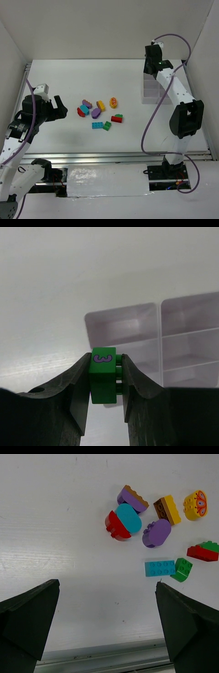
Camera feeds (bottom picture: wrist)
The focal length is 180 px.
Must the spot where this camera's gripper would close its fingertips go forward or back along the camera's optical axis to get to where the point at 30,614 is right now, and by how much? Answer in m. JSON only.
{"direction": "back", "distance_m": 0.047}

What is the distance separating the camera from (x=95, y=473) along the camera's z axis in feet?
1.219

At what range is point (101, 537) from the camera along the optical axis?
0.367 metres

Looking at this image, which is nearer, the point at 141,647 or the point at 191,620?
the point at 191,620

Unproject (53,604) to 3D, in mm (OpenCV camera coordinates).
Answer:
(-44, 32, 142)

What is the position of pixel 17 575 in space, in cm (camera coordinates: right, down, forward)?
(-16.5, 2.2, 32.1)

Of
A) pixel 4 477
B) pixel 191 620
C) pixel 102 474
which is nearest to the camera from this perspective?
pixel 191 620

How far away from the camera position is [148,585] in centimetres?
38.8

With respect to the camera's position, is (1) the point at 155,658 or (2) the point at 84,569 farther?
(1) the point at 155,658

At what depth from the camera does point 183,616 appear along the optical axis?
0.089 meters

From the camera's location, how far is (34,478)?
339 millimetres

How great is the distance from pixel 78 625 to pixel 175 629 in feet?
0.902

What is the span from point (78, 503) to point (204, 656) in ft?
1.127

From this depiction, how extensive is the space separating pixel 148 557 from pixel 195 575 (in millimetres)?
129

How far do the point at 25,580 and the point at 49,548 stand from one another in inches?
2.81

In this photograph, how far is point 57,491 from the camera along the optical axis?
0.349m

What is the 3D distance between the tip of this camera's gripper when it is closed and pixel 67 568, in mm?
210

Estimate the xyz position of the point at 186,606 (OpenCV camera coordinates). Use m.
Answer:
(0.039, 0.022, 0.090)

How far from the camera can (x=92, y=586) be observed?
1.167 feet

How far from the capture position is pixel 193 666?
79 millimetres

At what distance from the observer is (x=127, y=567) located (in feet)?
1.241

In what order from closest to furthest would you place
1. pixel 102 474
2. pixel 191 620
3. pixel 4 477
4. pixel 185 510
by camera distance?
pixel 191 620 < pixel 4 477 < pixel 102 474 < pixel 185 510

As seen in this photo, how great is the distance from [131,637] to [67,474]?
0.356 m

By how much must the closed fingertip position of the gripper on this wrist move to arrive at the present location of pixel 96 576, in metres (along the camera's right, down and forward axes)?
(-0.022, 0.009, 0.210)

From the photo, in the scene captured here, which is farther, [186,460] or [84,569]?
[186,460]

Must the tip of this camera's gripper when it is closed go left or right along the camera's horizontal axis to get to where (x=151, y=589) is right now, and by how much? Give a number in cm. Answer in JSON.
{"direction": "right", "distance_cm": 9.4}

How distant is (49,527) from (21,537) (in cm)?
5.3
